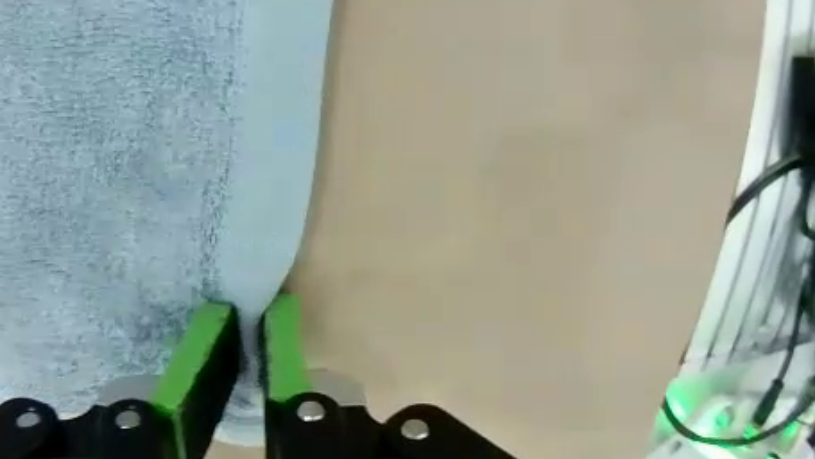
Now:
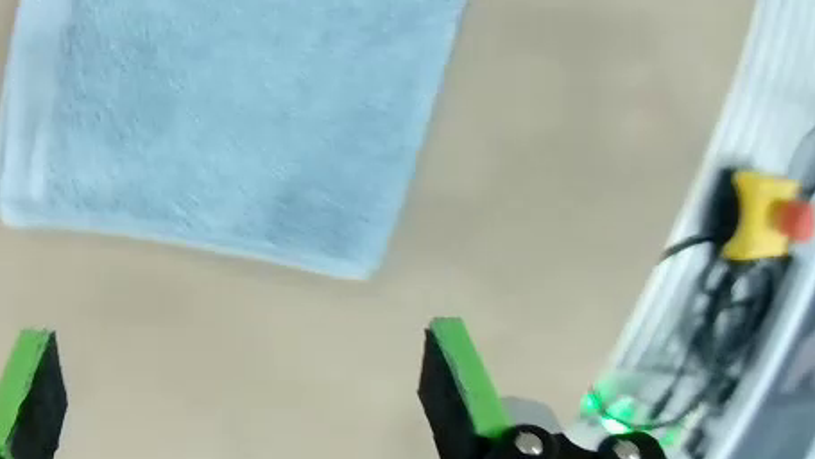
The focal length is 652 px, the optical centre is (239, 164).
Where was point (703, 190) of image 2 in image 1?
[776, 98]
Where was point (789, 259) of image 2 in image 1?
out of view
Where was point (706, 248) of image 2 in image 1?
[797, 176]
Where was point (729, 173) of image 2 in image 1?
[808, 61]
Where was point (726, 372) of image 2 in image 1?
out of view
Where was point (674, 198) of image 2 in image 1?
[716, 163]
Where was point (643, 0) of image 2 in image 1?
out of view
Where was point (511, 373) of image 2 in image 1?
out of view
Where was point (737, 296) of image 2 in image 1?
out of view
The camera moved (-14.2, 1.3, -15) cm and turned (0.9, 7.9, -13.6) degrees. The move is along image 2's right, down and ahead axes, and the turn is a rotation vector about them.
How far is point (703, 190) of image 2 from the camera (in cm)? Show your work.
In image 1: (776, 98)
Lens distortion: too large to triangulate
Depth ≈ 50.7 cm
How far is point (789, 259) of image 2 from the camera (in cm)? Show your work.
In image 1: out of view, so can't triangulate
Depth ≈ 55.4 cm
